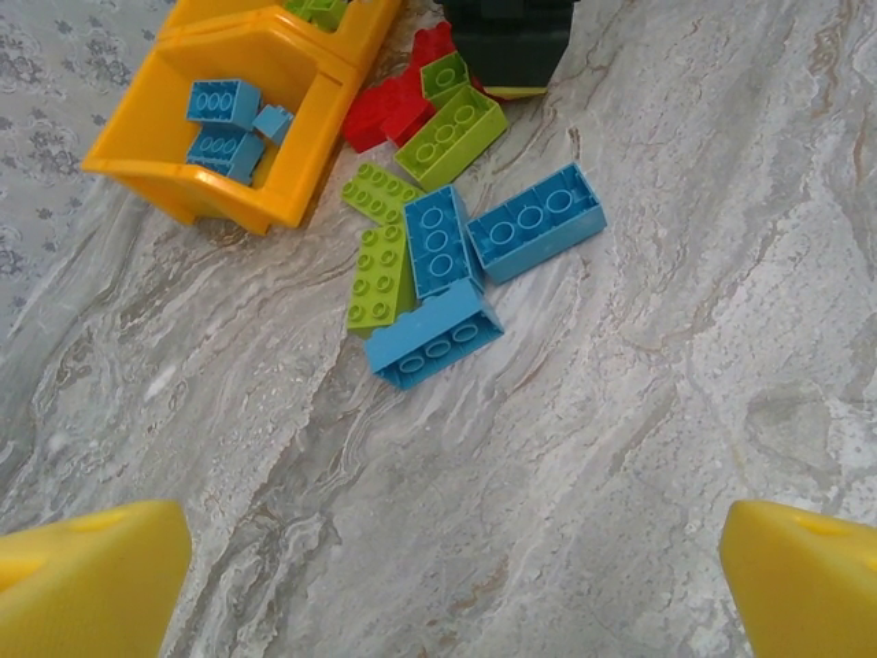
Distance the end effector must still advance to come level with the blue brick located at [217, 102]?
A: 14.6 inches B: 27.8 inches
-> A
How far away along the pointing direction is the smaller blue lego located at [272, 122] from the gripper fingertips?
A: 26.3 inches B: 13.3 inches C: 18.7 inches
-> B
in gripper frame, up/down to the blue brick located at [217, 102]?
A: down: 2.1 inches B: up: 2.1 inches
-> B
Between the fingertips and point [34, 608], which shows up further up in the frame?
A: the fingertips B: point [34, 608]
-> A
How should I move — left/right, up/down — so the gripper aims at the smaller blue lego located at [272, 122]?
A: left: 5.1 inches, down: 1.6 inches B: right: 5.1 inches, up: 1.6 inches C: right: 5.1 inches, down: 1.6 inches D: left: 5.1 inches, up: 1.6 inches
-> D
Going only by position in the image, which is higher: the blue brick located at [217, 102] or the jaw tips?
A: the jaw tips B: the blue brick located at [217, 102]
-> B
